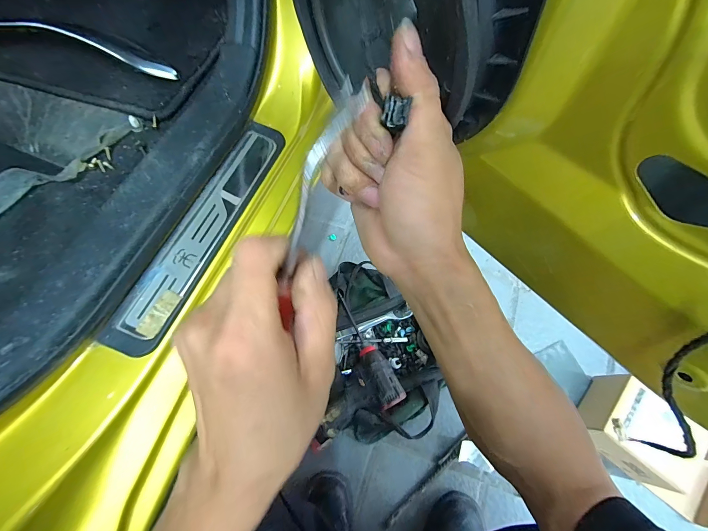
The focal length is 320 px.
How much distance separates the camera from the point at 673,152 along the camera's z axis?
6.44 inches

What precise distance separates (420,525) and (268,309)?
63.5 cm

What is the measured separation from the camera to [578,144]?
0.636ft

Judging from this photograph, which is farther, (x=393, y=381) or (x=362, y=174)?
(x=393, y=381)

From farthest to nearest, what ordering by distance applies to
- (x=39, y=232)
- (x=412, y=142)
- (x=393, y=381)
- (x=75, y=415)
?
(x=393, y=381), (x=39, y=232), (x=75, y=415), (x=412, y=142)

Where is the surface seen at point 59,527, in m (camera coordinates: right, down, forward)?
(-0.222, 0.198, 0.240)

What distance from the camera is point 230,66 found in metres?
0.40

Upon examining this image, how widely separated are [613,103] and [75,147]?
583 millimetres

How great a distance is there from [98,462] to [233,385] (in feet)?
0.79

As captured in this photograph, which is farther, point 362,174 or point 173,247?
point 173,247

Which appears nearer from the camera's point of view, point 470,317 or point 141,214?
point 470,317

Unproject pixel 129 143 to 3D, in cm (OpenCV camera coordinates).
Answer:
(-29.7, -16.1, 42.3)

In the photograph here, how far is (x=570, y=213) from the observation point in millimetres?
217

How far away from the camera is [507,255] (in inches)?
11.31

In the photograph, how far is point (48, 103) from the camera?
45.6 centimetres

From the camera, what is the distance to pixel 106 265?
0.997 feet

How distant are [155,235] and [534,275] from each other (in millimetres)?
370

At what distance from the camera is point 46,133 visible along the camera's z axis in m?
0.44

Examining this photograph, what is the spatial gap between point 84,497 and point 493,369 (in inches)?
13.28

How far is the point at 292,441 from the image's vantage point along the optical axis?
0.506 ft

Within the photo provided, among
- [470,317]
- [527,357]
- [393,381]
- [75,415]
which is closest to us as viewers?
[470,317]

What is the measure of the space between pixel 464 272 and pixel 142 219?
31.8cm

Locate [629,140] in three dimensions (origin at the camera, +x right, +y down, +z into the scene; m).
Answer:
(0.151, -0.069, 0.175)
